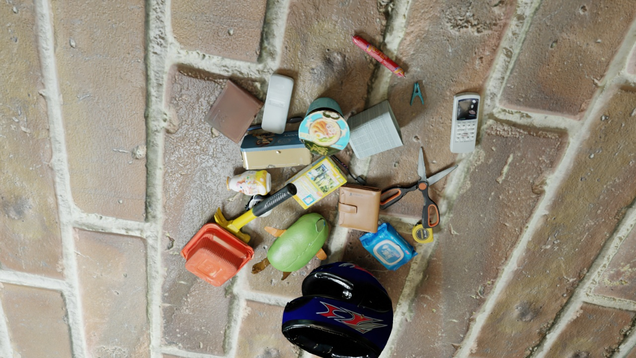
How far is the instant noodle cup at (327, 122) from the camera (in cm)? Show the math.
Opposite edges: (323, 97), (323, 155)
Actual span across the line of sight ≈ 13.2 cm
Span in pixels = 155 - 97 = 58 px
Focal length ≈ 460 px
Distance from the camera = focal length * actual span / span in pixels = 460 * 13.2 / 58 = 104.7 cm
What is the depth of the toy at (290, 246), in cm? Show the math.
Opposite edges: (252, 273), (326, 220)
Actual span across the line of sight ≈ 24.5 cm
Span in pixels = sqrt((326 - 252)^2 + (273 - 220)^2) = 91 px
Distance from the camera = focal length * actual span / span in pixels = 460 * 24.5 / 91 = 123.8 cm
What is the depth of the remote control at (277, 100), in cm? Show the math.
Opposite edges: (282, 75), (271, 132)
Actual span across the line of sight ≈ 13.5 cm
Span in pixels = sqrt((282 - 271)^2 + (132 - 75)^2) = 58 px
Distance from the camera = focal length * actual span / span in pixels = 460 * 13.5 / 58 = 107.1 cm
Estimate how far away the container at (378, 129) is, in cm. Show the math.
Opposite edges: (349, 142), (397, 122)
Actual span across the line of sight ≈ 12.1 cm
Span in pixels = sqrt((397 - 349)^2 + (142 - 122)^2) = 52 px
Distance from the camera = focal length * actual span / span in pixels = 460 * 12.1 / 52 = 107.0 cm
